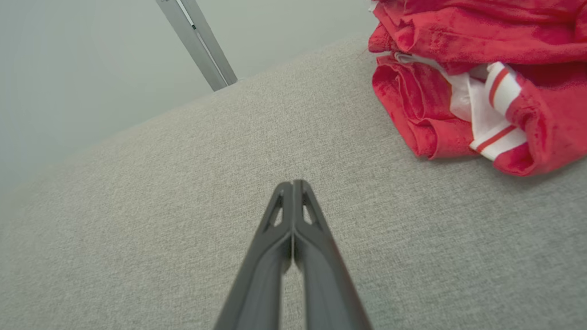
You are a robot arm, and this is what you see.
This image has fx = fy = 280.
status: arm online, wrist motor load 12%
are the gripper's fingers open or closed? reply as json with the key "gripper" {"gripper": "closed"}
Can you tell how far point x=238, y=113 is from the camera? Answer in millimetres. Roughly 312 mm.
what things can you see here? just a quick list red and white fabric, gripper fingers, metal strip
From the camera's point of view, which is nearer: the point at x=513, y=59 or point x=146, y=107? The point at x=513, y=59.
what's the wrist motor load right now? the wrist motor load is 12%.
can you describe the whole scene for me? a gripper points out over a pale grey, finely textured surface. a crumpled bundle of red fabric with some white striped parts sits at the upper right. at the top left there's a plain pale area with a grey metal strip running down to the surface.
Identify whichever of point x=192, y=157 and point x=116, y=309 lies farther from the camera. Point x=192, y=157.
